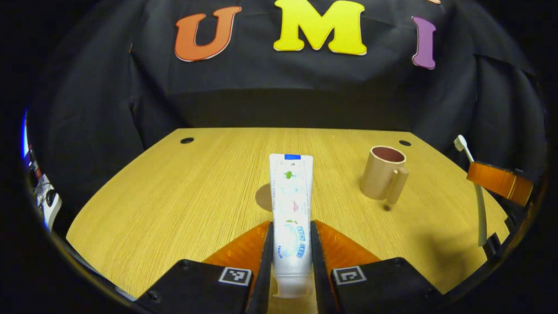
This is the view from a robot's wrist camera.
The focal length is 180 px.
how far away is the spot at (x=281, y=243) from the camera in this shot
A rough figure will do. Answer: 113 millimetres.
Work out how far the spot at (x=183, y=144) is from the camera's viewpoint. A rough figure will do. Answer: 540 millimetres.
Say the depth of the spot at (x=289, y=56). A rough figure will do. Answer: 520 millimetres.
